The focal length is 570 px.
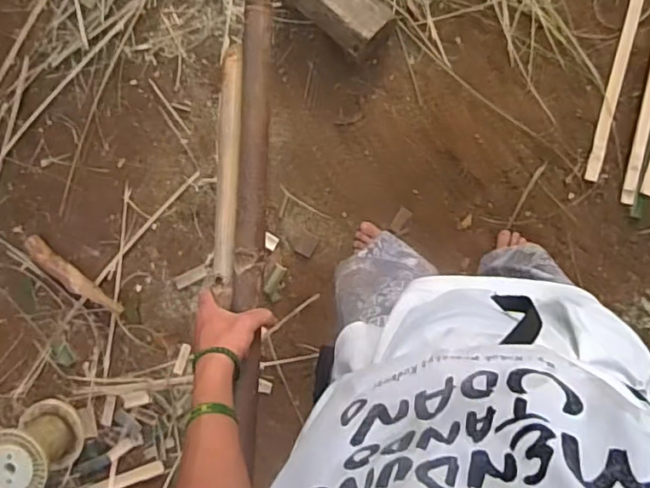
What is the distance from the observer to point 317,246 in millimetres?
1483

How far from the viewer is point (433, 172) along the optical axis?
141.8cm

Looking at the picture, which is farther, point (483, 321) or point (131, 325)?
point (131, 325)

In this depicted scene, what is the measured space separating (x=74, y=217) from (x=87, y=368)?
1.421 ft

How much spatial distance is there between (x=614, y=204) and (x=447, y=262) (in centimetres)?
42.2

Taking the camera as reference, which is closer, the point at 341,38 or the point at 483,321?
the point at 483,321

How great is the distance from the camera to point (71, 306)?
165.7 cm

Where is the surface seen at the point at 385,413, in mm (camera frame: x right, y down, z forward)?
(42, 114, 400)

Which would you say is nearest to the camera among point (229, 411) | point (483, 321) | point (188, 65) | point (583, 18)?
point (483, 321)

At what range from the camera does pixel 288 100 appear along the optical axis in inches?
57.55

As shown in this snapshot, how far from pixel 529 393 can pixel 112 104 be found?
1.474m

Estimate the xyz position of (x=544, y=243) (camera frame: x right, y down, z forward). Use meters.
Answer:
(0.543, -0.005, 1.394)

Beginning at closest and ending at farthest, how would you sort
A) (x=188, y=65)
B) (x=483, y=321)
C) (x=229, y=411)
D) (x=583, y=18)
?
(x=483, y=321) → (x=229, y=411) → (x=583, y=18) → (x=188, y=65)

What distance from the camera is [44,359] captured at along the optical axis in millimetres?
1690

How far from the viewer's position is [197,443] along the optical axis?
0.592 m

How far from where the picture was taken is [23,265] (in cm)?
165.9

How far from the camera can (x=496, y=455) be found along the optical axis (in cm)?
31.5

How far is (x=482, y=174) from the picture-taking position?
1.395 meters

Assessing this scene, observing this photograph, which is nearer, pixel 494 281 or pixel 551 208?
pixel 494 281

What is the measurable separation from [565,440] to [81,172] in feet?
5.065

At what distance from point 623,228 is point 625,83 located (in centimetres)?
34.9

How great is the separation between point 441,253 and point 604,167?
0.442 meters

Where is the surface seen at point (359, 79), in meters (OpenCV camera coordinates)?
(0.091, -0.426, 1.426)
